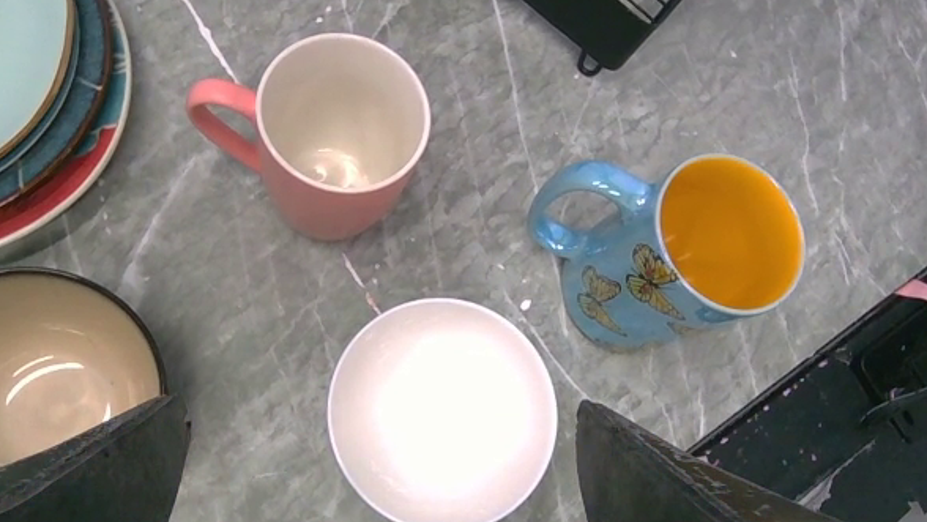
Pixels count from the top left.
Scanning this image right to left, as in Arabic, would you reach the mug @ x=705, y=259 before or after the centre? before
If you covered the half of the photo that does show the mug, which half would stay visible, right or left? left
